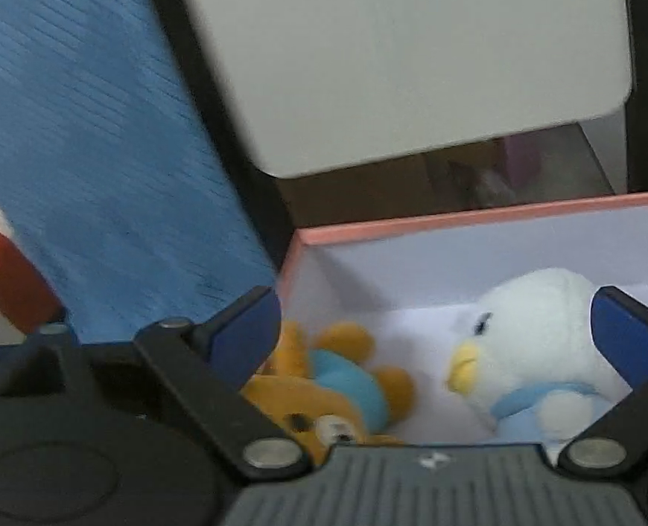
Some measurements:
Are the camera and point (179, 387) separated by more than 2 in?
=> yes
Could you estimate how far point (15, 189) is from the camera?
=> 0.553 m
